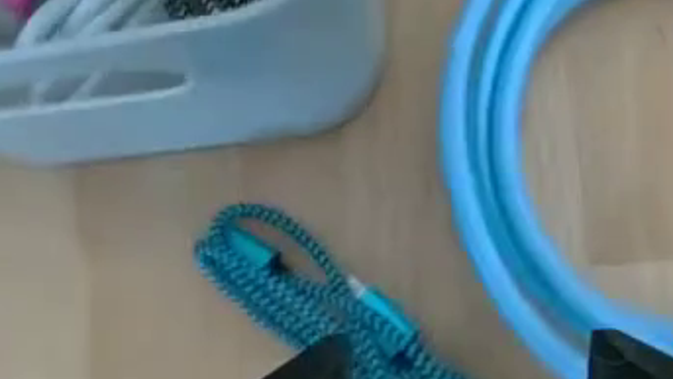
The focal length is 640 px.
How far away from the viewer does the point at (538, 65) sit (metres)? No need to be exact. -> 0.17 m.
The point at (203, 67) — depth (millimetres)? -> 121 mm.
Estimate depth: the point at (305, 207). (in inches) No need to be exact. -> 7 in.
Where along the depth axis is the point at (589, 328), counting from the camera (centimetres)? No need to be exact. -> 14 cm.
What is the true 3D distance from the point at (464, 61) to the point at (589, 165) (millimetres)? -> 45 mm.
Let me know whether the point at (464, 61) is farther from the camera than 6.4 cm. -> Yep.
